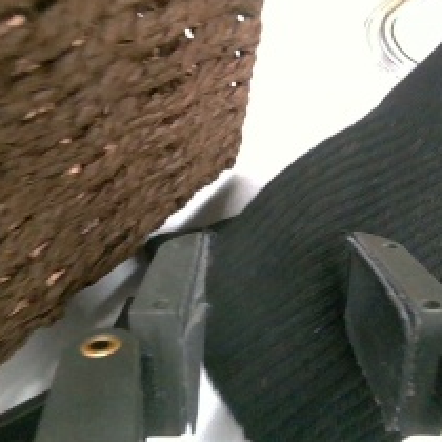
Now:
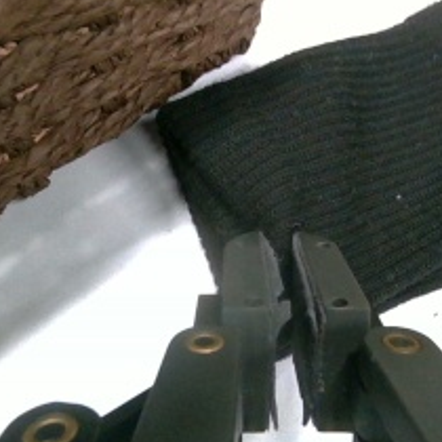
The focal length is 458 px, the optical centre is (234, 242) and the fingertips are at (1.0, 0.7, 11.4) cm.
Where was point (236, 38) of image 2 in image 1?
[223, 159]
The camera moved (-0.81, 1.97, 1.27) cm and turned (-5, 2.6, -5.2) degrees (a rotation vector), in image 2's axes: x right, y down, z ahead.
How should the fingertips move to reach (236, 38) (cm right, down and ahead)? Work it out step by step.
Match in image 1: (223, 159)
Lens distortion: small
Without the rotation = (223, 159) rotated by (5, -2.6, 5.2) degrees = (211, 115)
Disparity in y = 115 - 38 = 77 px
Pixels from centre = 115 - 242 = -127 px
Depth = (focal length × move down - pixels from centre × move ahead) / disparity = (458 × 1.97 - (-127) × 1.27) / 77 = (902.26 - (-161.29)) / 77 = 1063.55 / 77 = 13.8 cm
Right of the camera = (x - centre x) × depth / focal length = (236 - 234) × 13.8 / 458 = 0.1 cm
Down from the camera = (y - centre y) × depth / focal length = (38 - 242) × 13.8 / 458 = -6.1 cm
From the fingertips = (right, down, depth) - fingertips = (0.1, -6.1, 13.8) - (1.0, 0.7, 11.4) = (-0.9, -6.8, 2.4) cm
Would closing now pinch that exact spot? no
